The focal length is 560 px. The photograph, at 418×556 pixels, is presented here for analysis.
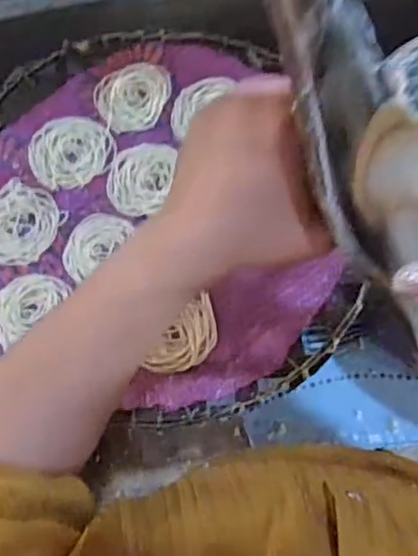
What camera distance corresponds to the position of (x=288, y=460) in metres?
0.364

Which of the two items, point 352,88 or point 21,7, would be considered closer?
point 352,88

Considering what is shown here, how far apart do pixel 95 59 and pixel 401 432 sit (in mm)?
500

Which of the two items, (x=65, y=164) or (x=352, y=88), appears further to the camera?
(x=65, y=164)

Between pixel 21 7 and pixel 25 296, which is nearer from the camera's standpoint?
pixel 25 296

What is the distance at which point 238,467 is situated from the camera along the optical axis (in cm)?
35.2

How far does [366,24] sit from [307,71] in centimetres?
3.9

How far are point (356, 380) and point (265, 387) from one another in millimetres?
253

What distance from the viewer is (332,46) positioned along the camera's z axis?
21.7 centimetres

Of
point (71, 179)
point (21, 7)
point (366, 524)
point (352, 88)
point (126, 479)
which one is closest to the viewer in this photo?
point (352, 88)

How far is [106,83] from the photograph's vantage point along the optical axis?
1.809 ft

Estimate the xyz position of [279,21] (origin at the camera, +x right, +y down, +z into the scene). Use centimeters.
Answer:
(2.3, -8.6, 20.0)

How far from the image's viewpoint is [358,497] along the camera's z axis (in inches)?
12.35

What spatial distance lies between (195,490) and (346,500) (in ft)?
0.281

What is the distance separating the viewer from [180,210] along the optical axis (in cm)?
27.2

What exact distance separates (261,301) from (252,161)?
0.221 meters

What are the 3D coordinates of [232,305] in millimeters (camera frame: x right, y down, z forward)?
(17, 23, 458)

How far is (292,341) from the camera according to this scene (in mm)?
436

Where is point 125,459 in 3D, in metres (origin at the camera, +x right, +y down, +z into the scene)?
(-0.094, 0.203, 0.606)

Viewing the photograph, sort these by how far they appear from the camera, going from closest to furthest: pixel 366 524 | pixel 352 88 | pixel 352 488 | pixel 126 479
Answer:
pixel 352 88
pixel 366 524
pixel 352 488
pixel 126 479

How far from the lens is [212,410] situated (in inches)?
16.52

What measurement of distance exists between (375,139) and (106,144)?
0.336 m

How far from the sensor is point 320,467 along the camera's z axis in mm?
357
